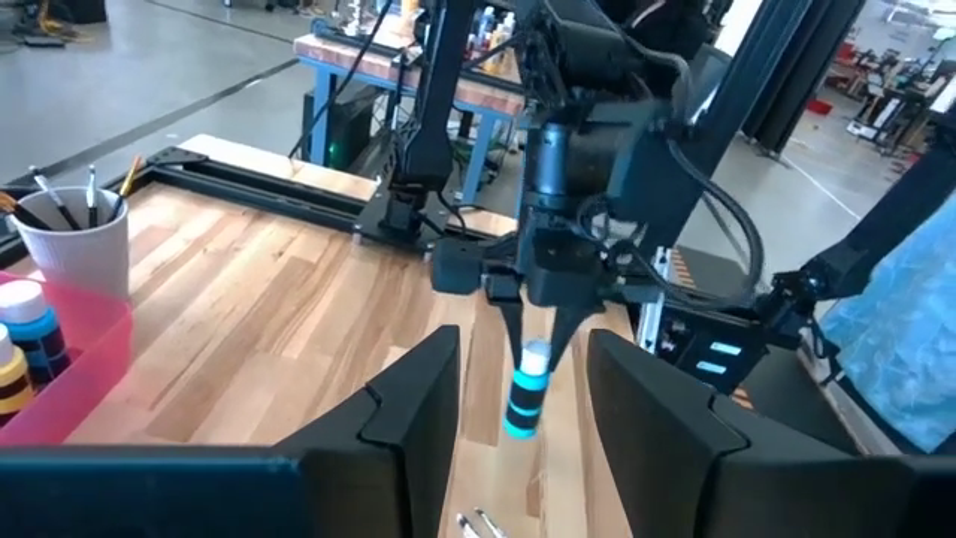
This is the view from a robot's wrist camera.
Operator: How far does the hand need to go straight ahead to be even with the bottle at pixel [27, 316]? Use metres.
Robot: Around 0.231 metres forward.
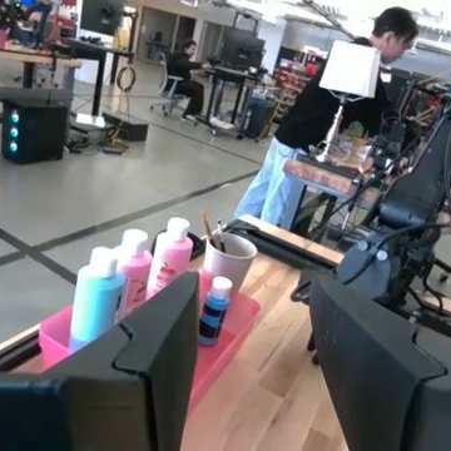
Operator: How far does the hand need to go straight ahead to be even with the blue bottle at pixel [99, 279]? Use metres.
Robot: Around 0.281 metres forward.
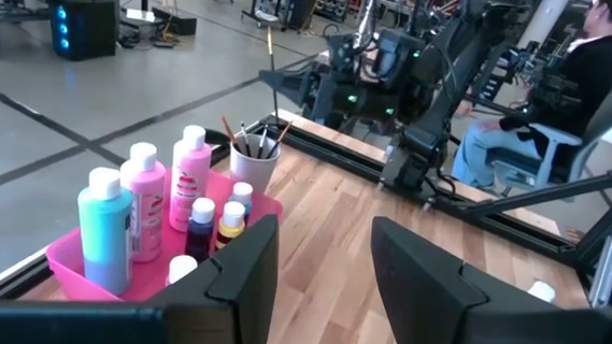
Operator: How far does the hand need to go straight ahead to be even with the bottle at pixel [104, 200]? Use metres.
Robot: Around 0.216 metres forward.
